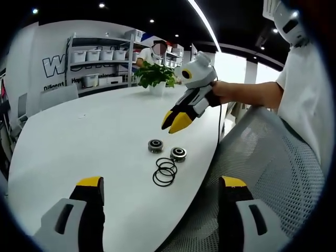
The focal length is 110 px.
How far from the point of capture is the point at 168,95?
1.00 meters

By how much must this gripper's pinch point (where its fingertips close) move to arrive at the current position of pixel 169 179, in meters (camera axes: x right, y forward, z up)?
(0.005, 0.104, -0.052)

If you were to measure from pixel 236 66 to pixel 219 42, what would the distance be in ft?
4.98

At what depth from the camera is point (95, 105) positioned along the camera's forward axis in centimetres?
61.1

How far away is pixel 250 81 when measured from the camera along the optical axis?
13.111 feet

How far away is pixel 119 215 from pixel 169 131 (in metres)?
0.19

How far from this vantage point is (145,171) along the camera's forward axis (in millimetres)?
234

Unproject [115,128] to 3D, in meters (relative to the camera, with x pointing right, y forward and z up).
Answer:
(-0.188, 0.386, -0.001)

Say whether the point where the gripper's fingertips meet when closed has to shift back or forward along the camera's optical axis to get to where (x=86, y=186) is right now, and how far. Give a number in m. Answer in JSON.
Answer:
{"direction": "back", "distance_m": 0.047}

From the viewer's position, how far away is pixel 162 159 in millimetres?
272

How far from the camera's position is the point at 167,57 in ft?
12.92

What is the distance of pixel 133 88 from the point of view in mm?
1268

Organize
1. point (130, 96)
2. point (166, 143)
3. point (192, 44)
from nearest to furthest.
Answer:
point (166, 143)
point (130, 96)
point (192, 44)

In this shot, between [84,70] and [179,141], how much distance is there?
9.275 ft

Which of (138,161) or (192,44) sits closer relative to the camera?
(138,161)

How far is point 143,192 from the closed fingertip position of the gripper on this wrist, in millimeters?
106

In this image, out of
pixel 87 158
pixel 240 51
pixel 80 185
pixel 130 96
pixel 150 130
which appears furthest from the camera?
pixel 240 51

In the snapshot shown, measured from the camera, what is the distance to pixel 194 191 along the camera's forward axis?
0.19 meters

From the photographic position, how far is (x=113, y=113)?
1.696ft

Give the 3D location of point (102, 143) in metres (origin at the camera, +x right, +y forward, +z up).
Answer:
(-0.193, 0.301, -0.046)

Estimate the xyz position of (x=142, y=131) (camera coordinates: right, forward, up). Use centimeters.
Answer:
(-8.1, 38.2, -1.4)

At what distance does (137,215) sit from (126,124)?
1.112ft

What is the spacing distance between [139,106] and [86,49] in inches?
103.86

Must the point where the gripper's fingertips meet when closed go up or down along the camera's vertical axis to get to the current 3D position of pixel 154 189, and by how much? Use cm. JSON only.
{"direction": "down", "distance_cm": 6.2}

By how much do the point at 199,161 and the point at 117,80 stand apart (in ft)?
9.19

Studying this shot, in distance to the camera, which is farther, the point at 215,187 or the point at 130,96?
the point at 130,96

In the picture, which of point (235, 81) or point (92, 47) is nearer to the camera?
point (92, 47)
